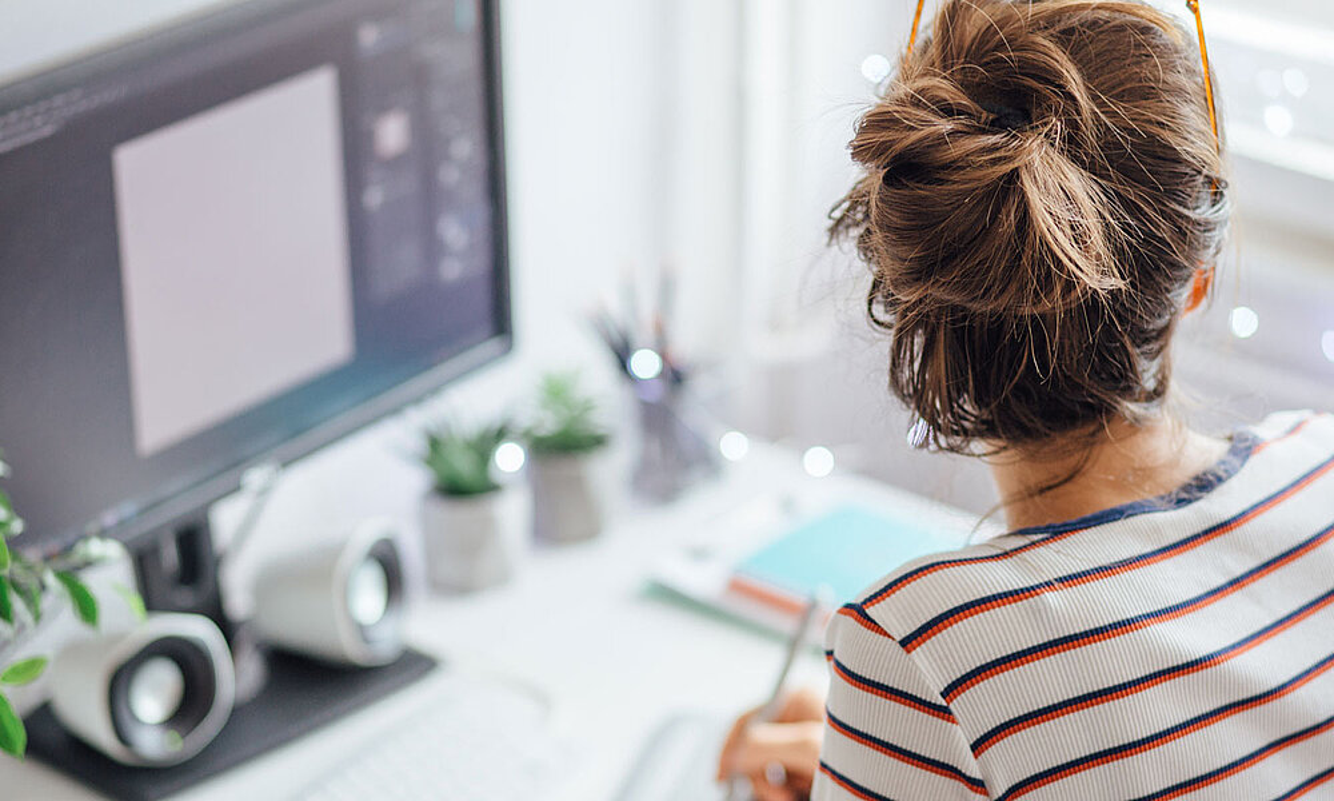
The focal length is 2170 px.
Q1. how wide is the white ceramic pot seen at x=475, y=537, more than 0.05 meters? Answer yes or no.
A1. Yes.

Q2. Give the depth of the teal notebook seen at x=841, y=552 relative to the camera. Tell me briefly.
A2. Depth: 1.58 meters.

